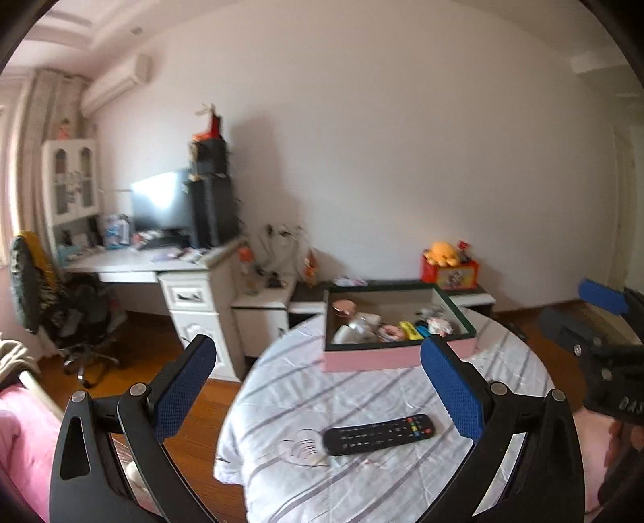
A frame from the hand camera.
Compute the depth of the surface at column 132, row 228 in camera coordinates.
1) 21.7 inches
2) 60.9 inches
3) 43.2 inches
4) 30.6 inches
2

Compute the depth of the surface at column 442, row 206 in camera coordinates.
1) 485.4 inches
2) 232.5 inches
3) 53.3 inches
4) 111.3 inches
3

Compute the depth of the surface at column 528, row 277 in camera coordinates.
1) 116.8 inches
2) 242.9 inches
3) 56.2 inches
3

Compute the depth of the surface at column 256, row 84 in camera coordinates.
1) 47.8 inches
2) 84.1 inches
1

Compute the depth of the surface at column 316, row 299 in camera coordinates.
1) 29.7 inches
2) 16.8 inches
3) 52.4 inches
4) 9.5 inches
3

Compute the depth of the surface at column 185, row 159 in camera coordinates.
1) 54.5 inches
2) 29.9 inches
1

